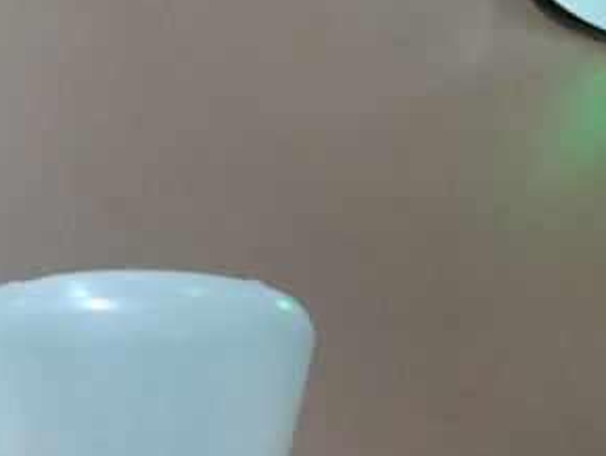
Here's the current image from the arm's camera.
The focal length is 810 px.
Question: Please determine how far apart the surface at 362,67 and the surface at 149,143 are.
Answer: About 0.142 meters, straight-line.

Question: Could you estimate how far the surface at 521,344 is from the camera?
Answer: I'd estimate 0.420 meters.

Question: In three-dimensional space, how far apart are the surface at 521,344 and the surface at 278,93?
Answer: Roughly 0.191 meters in a straight line.

